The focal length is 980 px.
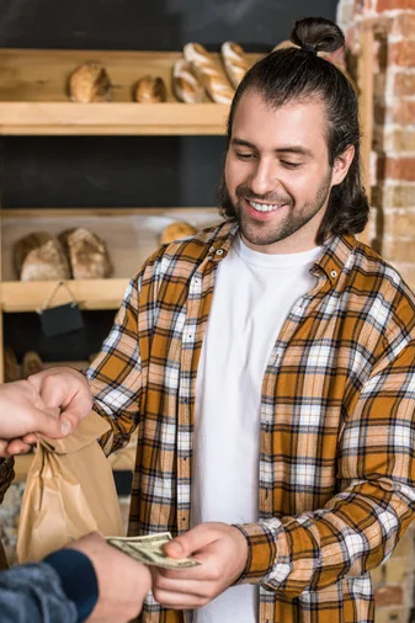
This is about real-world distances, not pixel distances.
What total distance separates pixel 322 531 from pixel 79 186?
73.0 inches

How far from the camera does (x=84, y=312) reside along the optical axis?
3102 mm

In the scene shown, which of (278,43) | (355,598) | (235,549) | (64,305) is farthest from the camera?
(278,43)

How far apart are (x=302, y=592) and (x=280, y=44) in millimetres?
2002

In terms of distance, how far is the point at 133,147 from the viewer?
3107mm

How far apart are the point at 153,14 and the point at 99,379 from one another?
1672 mm

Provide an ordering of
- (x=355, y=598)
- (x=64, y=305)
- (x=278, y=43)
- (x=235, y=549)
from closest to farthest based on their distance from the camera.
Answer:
1. (x=235, y=549)
2. (x=355, y=598)
3. (x=64, y=305)
4. (x=278, y=43)

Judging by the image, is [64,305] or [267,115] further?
[64,305]

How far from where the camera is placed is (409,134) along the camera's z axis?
2895 millimetres

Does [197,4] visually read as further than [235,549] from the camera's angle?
Yes

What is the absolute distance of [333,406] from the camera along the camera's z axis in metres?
1.60

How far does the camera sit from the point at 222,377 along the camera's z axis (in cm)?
170

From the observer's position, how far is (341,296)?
1.67 m

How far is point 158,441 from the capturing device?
174 cm

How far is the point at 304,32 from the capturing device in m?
1.78

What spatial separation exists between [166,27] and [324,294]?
1695 mm

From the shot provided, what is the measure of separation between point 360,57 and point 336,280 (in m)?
1.35

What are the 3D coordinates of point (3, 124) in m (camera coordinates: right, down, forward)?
(-0.55, -0.50, 2.64)

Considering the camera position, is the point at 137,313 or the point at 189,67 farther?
the point at 189,67

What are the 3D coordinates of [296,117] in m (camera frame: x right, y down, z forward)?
(0.15, -0.33, 1.65)

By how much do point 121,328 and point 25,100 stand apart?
4.52 ft

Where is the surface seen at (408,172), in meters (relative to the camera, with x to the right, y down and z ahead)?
(0.59, -0.41, 2.91)

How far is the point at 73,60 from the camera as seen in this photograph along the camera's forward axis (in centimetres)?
298
